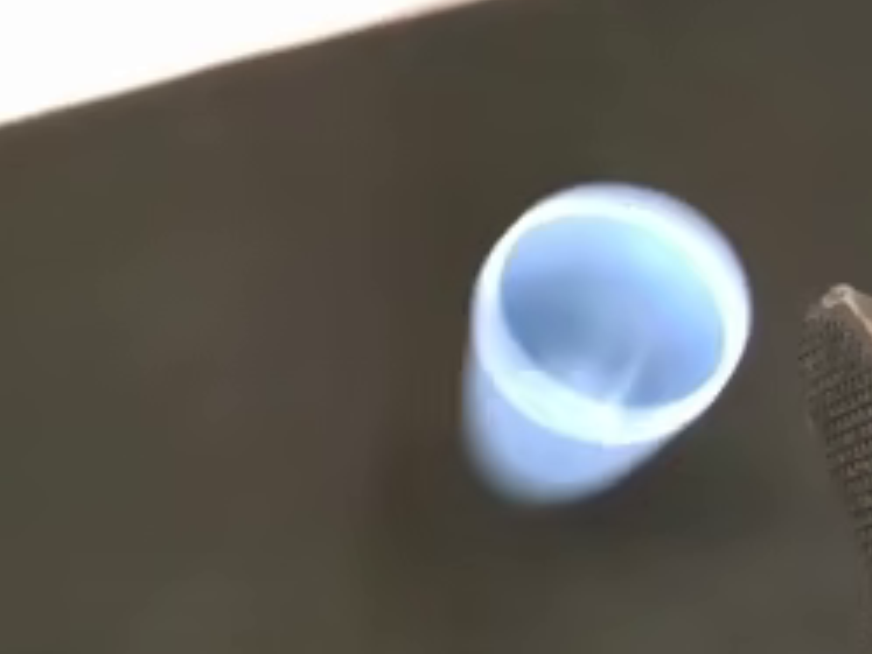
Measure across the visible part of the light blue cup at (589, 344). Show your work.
Real size ≈ 7.8 cm
Endpoints: (471, 344), (744, 344)
Size in pixels = 744 − 471 = 273 px
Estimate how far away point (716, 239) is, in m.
0.456
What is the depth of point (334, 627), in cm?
39.5
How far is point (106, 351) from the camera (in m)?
0.443
